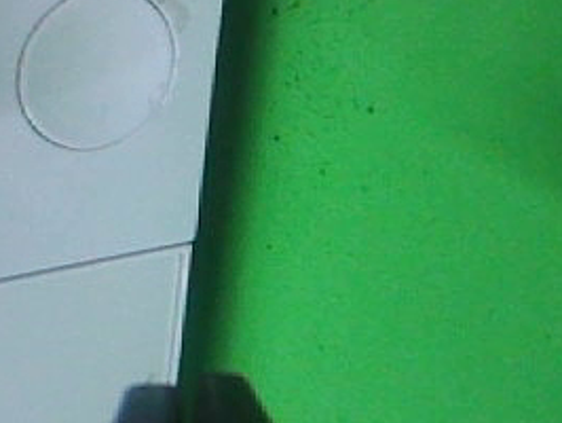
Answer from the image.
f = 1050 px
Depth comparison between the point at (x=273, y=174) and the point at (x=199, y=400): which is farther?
Comparing the point at (x=199, y=400) and the point at (x=273, y=174), the more distant object is the point at (x=273, y=174).
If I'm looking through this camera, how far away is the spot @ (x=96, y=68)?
Judging by eye, the spot @ (x=96, y=68) is 211 millimeters from the camera.
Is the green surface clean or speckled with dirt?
It is dotted with small dark specks.
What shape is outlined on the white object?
A circle
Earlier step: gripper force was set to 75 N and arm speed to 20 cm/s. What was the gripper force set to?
The gripper force was set to 75 N.
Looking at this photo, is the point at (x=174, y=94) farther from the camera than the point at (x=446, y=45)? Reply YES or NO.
YES.
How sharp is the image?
Soft and grainy
